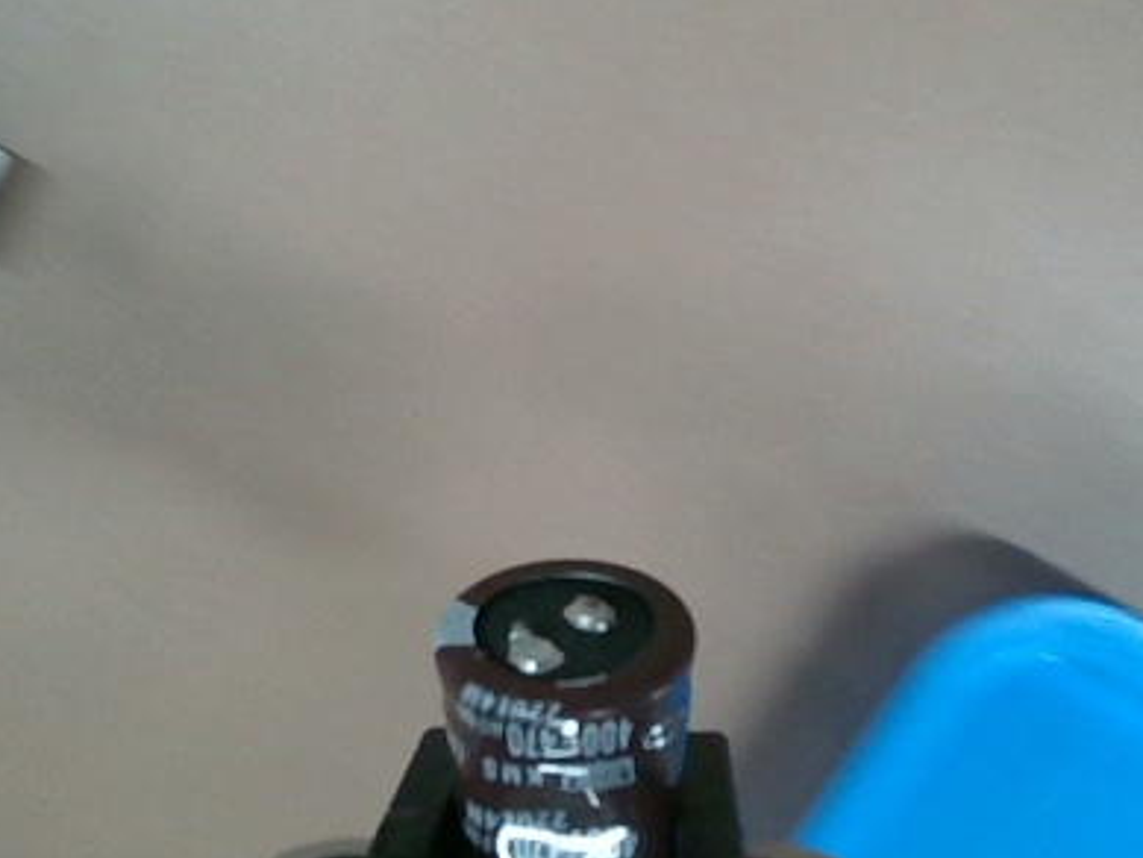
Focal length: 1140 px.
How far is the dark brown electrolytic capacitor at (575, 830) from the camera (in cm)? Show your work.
Real size ≈ 2.4 cm
Opposite edges: (465, 830), (674, 830)
Size in the image = 674 - 465 = 209 px
Distance = focal length · real size / size in the image = 1140 · 2.4 / 209 = 13.1 cm
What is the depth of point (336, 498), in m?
0.28
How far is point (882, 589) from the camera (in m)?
0.29
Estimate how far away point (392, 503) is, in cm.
27.6
